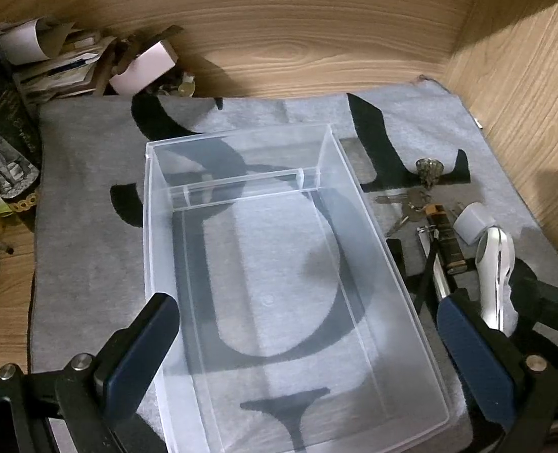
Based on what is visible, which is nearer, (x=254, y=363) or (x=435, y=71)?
(x=254, y=363)

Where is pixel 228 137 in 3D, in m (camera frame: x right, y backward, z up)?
(-0.040, -0.235, 0.069)

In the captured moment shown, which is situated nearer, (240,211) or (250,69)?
(240,211)

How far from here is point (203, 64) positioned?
340 mm

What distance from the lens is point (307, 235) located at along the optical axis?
0.27m

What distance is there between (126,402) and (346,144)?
0.33 m

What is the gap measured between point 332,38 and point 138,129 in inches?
10.37

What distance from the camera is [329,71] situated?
38.8cm

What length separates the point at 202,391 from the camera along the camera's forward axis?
0.20m

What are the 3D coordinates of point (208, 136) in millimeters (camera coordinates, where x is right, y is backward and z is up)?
(-56, -232, 69)

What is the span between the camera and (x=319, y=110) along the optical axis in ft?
1.13

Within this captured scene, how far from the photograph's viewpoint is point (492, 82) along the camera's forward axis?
0.32 m

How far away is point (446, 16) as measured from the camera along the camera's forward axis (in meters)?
0.32

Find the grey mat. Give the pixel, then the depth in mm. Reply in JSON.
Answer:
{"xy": [95, 235], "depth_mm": 254}

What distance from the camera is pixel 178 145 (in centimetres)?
23.0

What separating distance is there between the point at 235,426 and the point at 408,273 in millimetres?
189

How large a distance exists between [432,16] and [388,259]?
374mm

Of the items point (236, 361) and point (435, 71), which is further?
point (435, 71)

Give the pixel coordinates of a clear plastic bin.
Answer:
(287, 285)
